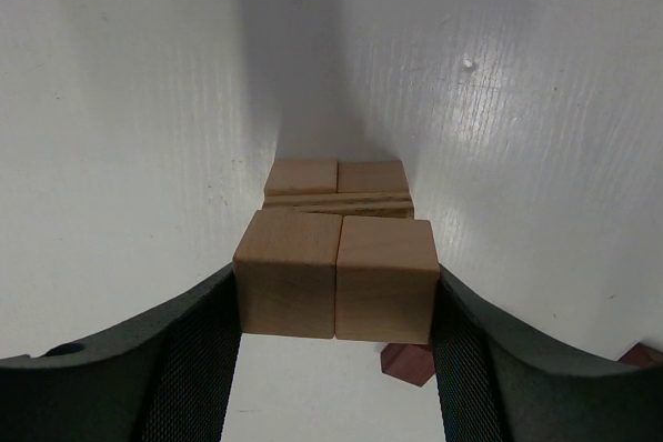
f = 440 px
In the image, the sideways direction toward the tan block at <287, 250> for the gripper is left.
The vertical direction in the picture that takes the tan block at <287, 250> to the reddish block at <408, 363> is down.
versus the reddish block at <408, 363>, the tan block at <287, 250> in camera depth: closer
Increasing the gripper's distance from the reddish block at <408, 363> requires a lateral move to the left.
